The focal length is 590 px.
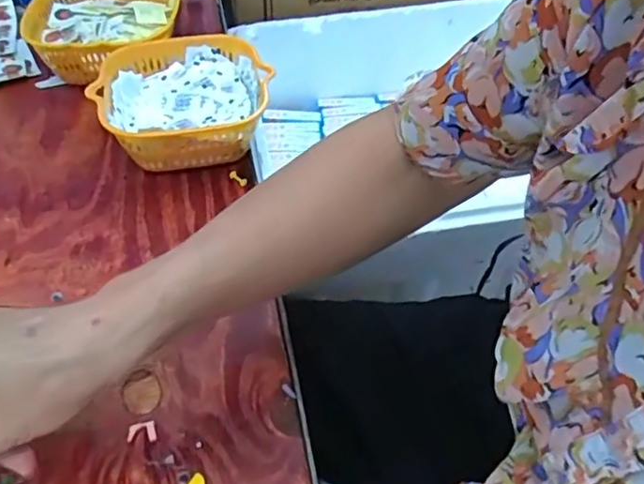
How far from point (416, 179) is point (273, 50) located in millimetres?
544

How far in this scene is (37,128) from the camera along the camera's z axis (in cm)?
53.5

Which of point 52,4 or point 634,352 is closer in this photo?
point 634,352

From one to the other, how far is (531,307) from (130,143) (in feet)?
1.018

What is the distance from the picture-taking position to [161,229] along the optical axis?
455 mm

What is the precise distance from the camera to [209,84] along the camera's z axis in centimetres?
52.2

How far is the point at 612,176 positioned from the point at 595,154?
0.058ft

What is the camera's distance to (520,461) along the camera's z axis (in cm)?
34.4

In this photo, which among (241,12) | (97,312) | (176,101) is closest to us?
(97,312)

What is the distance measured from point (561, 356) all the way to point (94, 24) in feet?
1.691

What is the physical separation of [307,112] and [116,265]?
536mm

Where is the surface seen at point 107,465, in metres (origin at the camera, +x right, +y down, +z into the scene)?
(-0.123, 0.127, 0.338)

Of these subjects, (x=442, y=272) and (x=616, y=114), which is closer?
(x=616, y=114)

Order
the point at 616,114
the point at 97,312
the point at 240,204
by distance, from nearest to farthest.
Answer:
the point at 616,114 → the point at 97,312 → the point at 240,204

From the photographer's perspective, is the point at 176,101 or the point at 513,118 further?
the point at 176,101

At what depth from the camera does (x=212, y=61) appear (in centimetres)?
53.1

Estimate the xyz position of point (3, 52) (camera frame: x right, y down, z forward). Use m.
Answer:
(-0.335, -0.198, 0.594)

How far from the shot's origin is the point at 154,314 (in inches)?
11.37

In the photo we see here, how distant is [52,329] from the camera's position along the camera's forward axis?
0.275m

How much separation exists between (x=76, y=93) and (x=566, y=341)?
0.496 metres

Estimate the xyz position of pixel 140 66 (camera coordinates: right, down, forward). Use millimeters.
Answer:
(-168, -162, 529)

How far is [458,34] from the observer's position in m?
0.873

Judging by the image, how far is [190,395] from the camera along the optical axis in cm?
36.7
